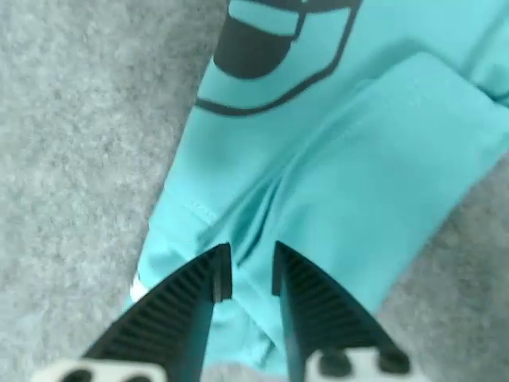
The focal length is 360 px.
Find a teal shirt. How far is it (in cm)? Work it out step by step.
Position in the image: (358, 159)
Edges: (188, 120), (447, 215)
Apparent size = sqrt((447 - 188)^2 + (215 - 120)^2) = 276 px
True size ≈ 11.9 cm
Depth = focal length * true size / apparent size = 360 * 11.9 / 276 = 15.5 cm
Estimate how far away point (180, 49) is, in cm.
16.2
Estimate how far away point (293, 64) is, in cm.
15.3
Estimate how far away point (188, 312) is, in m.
0.096
